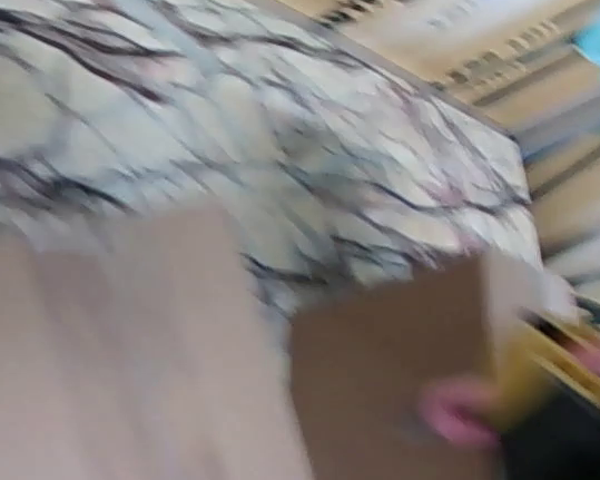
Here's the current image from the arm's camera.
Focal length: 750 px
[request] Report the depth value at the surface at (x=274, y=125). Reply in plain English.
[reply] Relative to the camera, the surface at (x=274, y=125) sits at a depth of 57.3 centimetres.
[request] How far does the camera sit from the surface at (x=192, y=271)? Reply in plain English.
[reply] Looking through the camera, the surface at (x=192, y=271) is about 24.3 centimetres away.
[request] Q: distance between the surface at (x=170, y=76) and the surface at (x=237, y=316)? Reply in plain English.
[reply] From the surface at (x=170, y=76) to the surface at (x=237, y=316) it is 29.3 centimetres.
